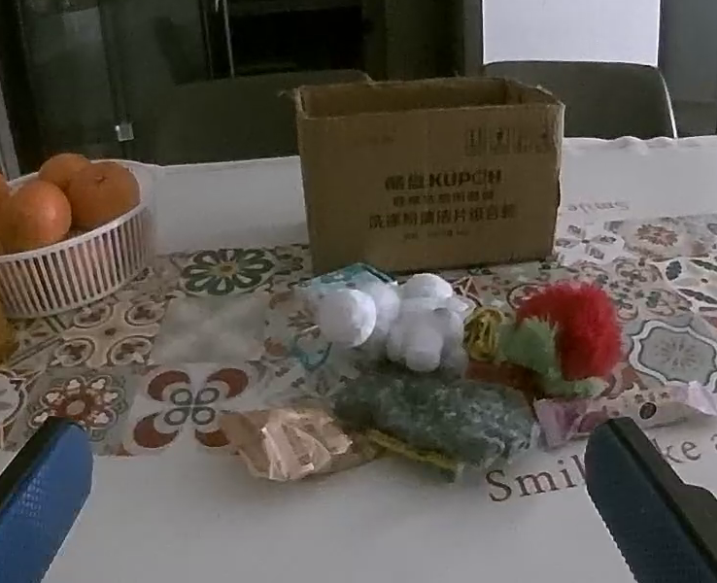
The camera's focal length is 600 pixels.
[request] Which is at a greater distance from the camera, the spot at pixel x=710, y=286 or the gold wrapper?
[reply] spot at pixel x=710, y=286
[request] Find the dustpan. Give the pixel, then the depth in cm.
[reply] Dustpan not visible
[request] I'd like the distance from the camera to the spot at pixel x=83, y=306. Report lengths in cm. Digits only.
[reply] 52.8
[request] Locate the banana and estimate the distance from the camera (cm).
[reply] Not found
